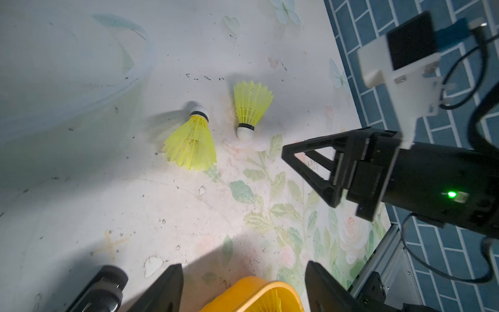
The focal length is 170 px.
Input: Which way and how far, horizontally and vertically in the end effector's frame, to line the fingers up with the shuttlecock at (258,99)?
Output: Move the gripper 2.3 cm right and 5.1 cm up.
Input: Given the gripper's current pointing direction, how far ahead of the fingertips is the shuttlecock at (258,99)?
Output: Around 23.0 cm to go.
